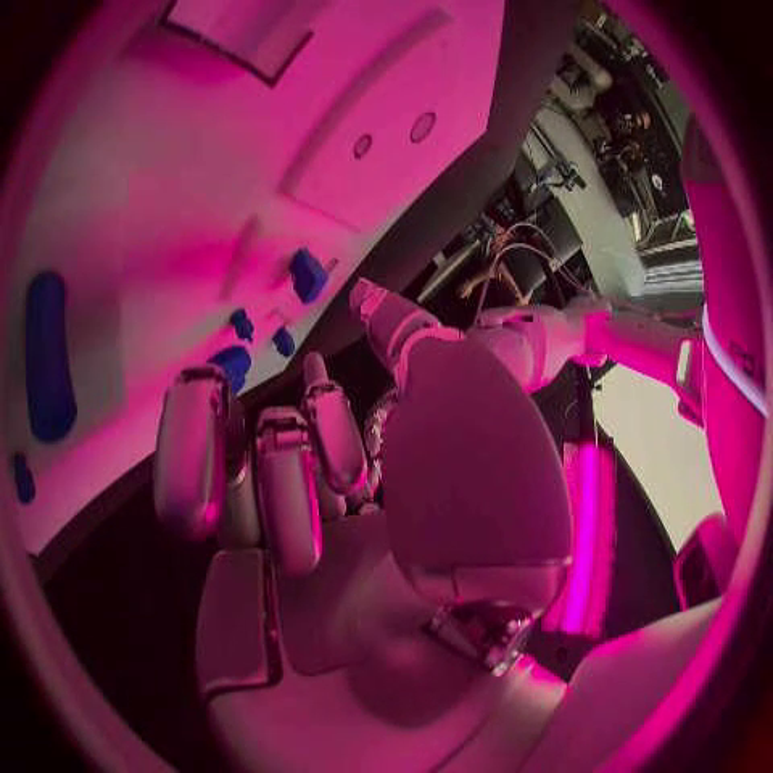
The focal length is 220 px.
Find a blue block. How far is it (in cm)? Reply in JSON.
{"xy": [310, 277], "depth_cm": 13.5}
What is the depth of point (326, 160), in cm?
8.5
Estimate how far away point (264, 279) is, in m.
0.135
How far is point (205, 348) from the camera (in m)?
0.131
